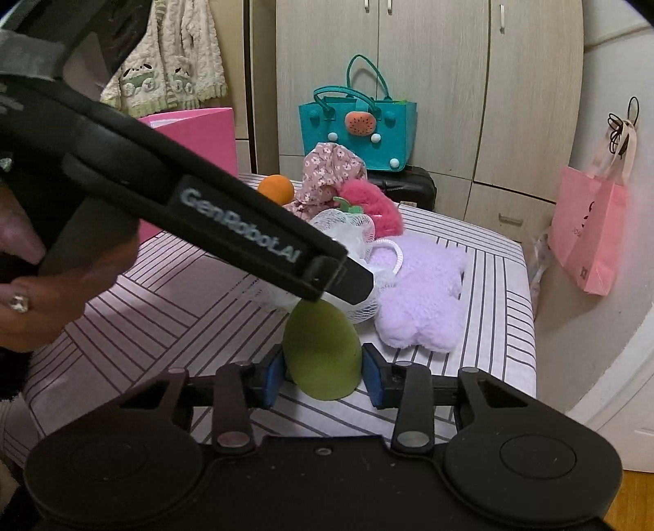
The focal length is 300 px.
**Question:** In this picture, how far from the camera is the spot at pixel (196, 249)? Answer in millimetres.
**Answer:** Approximately 264 mm

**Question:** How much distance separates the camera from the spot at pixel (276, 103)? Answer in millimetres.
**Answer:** Approximately 1004 mm

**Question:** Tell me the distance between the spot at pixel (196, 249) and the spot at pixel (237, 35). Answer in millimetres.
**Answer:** Approximately 1163 mm

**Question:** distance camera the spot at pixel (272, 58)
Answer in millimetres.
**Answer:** Approximately 897 mm

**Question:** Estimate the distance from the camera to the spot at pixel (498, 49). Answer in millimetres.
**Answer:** Approximately 606 mm

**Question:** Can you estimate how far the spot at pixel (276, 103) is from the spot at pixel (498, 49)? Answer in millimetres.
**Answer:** Approximately 819 mm

